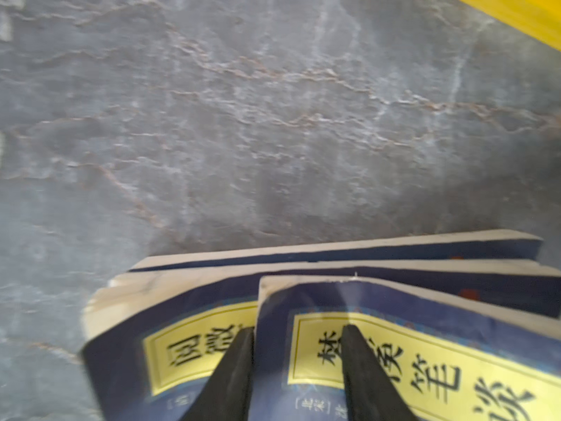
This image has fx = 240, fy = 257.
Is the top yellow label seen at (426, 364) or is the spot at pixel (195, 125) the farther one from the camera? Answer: the spot at pixel (195, 125)
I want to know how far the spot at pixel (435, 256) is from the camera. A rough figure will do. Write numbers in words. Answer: eleven centimetres
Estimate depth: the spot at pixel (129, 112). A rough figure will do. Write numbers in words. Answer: eleven centimetres
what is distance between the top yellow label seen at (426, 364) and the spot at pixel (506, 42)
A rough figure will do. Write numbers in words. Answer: fourteen centimetres
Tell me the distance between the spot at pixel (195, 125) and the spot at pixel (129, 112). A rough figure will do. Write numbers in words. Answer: three centimetres
